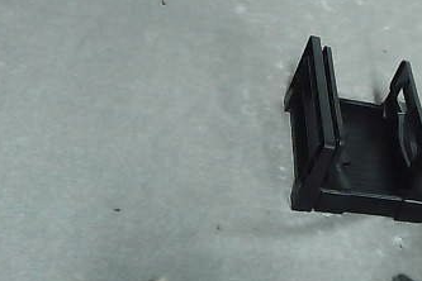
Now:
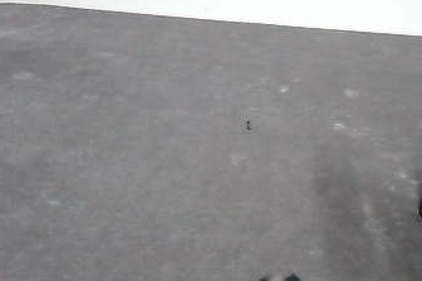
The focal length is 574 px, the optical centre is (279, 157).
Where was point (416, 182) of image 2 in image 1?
[288, 74]
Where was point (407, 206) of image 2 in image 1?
[276, 95]
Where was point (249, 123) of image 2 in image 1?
out of view
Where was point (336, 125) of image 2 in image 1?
[238, 9]
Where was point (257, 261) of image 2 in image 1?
[159, 131]
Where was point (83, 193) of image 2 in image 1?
[23, 56]
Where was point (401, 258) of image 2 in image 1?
[261, 137]
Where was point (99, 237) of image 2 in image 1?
[40, 99]
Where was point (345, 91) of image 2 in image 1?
out of view
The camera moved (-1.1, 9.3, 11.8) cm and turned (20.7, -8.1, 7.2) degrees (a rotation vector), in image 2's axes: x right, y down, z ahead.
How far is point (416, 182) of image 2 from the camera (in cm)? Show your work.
Match in image 1: (288, 74)
Lens distortion: small
With the camera's turn undone = (288, 74) rotated by (-20.7, 8.1, -7.2) degrees = (374, 278)
Parallax in y = 278 − 182 = 96 px
Pixels from centre = 278 − 157 = 121 px
Depth = (focal length × move down − pixels from centre × move ahead) / parallax = (574 × 9.3 − 121 × 11.8) / 96 = (5338.2 − 1427.8) / 96 = 3910.4 / 96 = 40.7 cm
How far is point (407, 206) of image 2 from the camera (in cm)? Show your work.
Match in image 1: (276, 95)
Lens distortion: small
With the camera's turn undone = (276, 95) rotated by (-20.7, 8.1, -7.2) degrees = (365, 302)
Parallax in y = 302 − 206 = 96 px
Pixels from centre = 302 − 157 = 145 px
Depth = (focal length × move down − pixels from centre × move ahead) / parallax = (574 × 9.3 − 145 × 11.8) / 96 = (5338.2 − 1711) / 96 = 3627.2 / 96 = 37.8 cm
